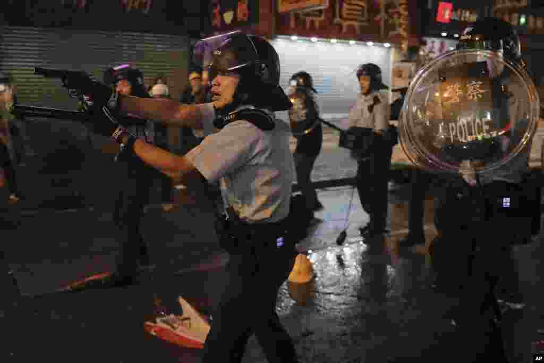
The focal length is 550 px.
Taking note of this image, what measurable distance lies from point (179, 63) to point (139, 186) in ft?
27.0

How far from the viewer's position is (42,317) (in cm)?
425

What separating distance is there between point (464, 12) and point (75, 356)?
52.6 ft

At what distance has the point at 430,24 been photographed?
15805 mm

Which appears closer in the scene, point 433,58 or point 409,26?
point 433,58

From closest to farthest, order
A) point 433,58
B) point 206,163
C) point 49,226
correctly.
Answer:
1. point 206,163
2. point 433,58
3. point 49,226

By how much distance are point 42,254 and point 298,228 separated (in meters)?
4.07

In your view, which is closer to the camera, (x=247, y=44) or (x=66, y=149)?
(x=247, y=44)

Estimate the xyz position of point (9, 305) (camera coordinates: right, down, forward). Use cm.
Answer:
(-213, 101, 447)

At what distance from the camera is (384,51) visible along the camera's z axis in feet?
51.3

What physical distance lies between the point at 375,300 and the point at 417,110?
218cm

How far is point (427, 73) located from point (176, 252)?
389cm

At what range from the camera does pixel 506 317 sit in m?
4.33

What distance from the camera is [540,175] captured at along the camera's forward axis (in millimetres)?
4012

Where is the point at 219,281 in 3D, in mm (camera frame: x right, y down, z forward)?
(-496, 942, 5172)

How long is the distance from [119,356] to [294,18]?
1044cm

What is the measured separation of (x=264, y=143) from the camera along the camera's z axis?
2.63 metres

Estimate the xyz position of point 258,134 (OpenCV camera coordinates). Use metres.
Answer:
(-0.06, -0.22, 2.60)

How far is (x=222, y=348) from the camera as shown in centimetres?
273

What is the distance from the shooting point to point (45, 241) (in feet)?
21.4

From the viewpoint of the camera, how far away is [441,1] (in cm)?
1572

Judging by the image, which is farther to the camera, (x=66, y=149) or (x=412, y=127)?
(x=66, y=149)

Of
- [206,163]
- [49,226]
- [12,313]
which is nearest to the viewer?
[206,163]
